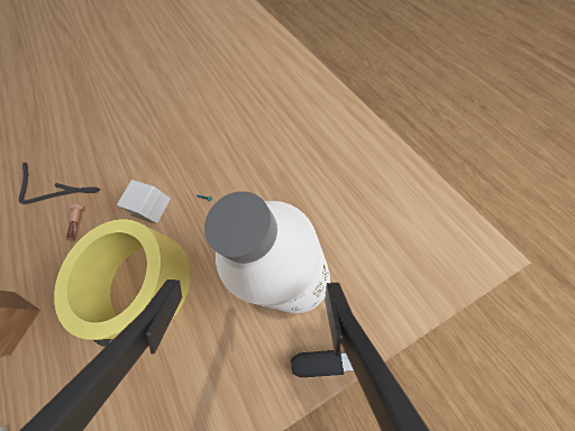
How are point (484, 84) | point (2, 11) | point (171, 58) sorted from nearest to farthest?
point (171, 58), point (2, 11), point (484, 84)

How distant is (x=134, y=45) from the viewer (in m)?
0.436

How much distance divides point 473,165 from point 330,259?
1.135 metres

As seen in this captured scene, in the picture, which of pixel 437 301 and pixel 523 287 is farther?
pixel 523 287

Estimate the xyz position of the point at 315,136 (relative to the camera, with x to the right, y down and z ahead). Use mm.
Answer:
(30, -86, 306)

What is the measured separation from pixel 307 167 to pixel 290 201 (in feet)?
0.135

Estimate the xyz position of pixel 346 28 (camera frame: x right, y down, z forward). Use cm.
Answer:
(32.1, -101.8, 153.8)

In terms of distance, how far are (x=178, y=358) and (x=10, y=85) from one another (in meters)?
0.539

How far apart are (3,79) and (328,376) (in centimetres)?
67.3

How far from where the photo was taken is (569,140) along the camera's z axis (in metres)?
1.077

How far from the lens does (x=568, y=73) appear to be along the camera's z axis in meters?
1.179

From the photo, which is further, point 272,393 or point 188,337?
point 188,337

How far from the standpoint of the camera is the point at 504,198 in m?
1.049

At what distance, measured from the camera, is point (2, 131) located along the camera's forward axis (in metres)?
0.423

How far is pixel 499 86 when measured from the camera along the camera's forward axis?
1.221 meters

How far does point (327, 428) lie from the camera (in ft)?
2.957

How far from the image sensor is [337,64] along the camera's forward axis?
4.777 ft

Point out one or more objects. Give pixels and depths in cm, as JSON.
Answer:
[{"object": "bottle", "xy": [281, 266], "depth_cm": 13.8}, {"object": "bolt", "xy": [74, 220], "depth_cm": 32.0}, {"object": "plug", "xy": [319, 364], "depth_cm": 21.2}, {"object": "block", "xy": [144, 201], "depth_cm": 28.2}]
